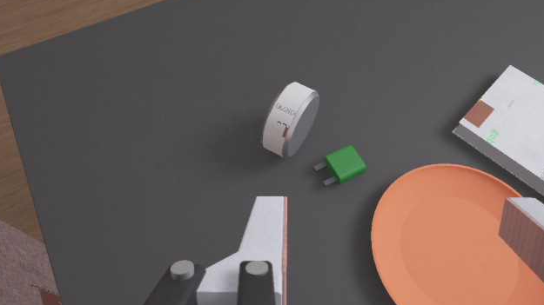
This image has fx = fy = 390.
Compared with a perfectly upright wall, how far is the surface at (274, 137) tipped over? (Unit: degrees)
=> 23°.
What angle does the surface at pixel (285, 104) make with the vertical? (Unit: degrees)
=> 77°.
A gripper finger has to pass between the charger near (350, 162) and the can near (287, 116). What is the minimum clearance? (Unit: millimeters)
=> 28 mm.
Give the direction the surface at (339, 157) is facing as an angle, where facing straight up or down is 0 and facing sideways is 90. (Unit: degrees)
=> 1°.
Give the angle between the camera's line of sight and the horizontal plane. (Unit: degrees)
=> 61°.
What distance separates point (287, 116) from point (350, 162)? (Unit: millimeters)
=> 99 mm.
